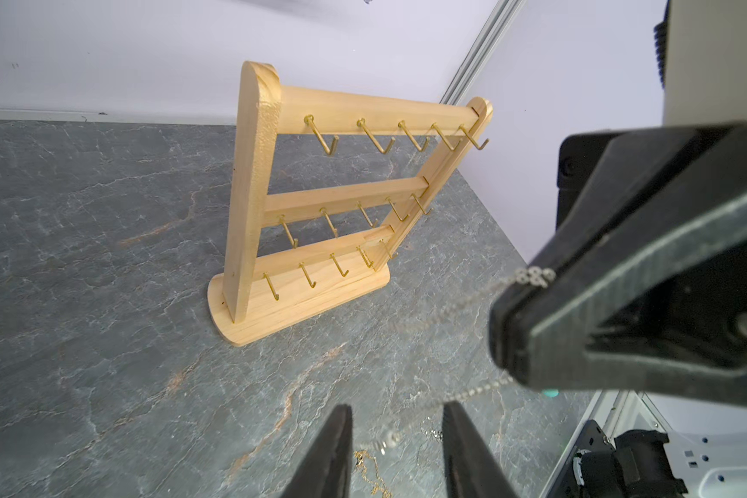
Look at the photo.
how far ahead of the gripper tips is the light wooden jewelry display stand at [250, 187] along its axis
12.5 cm.
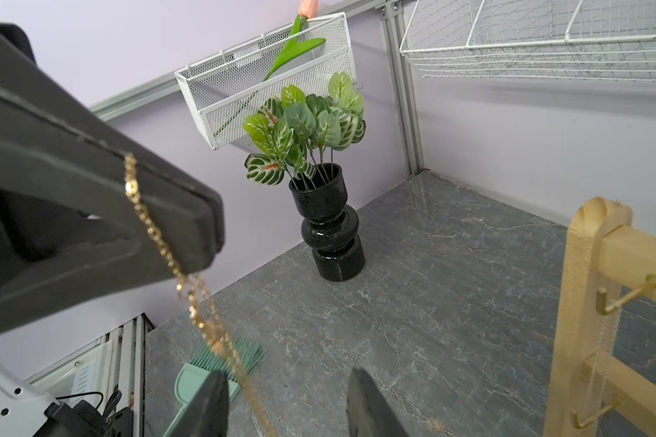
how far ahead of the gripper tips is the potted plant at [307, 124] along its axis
42.6 cm.
